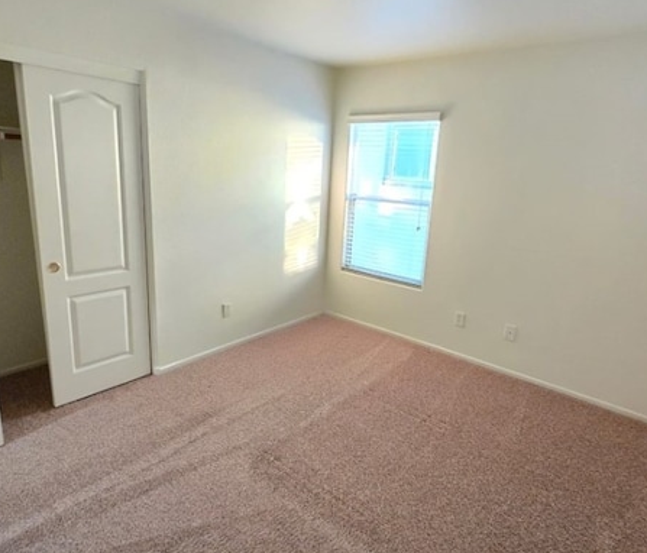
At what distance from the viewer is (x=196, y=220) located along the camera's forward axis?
120 inches

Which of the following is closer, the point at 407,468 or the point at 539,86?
the point at 407,468

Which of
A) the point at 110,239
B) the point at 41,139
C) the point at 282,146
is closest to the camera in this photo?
the point at 41,139

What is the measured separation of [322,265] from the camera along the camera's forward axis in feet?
14.3

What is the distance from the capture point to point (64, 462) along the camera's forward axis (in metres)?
2.17

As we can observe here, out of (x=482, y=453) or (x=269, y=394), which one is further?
(x=269, y=394)

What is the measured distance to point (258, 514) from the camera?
1.92m

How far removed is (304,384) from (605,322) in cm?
216

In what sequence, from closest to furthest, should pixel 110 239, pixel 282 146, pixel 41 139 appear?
1. pixel 41 139
2. pixel 110 239
3. pixel 282 146

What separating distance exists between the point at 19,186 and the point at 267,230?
183 cm

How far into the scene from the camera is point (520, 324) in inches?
128

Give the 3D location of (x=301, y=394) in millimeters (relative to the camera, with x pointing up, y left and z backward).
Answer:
(-826, 155, -2922)

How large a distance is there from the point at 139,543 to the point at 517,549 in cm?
161

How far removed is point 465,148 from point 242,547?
3.03 metres

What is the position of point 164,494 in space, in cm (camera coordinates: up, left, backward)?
(-104, 77, -200)

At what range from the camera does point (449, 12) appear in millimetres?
2320

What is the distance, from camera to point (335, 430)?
2553mm

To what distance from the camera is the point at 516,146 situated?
120 inches

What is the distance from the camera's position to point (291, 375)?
3173 millimetres

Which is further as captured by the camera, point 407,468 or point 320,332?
point 320,332

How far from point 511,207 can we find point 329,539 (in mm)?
2558

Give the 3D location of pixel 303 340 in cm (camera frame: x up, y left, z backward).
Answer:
(-59, 19, -382)

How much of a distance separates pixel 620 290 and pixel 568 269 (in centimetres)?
33
